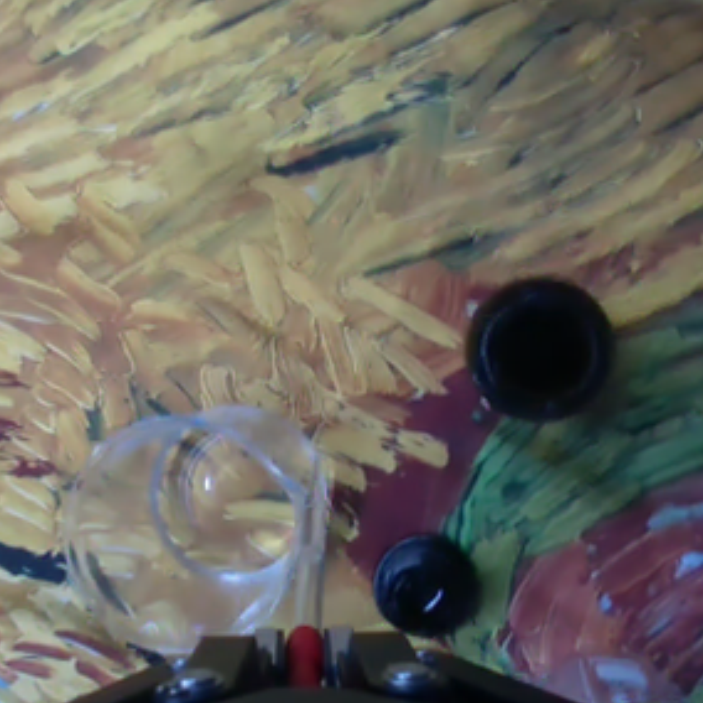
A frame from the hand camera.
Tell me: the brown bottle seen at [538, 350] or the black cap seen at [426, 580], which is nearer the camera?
brown bottle
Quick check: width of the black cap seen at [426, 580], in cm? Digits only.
4.6
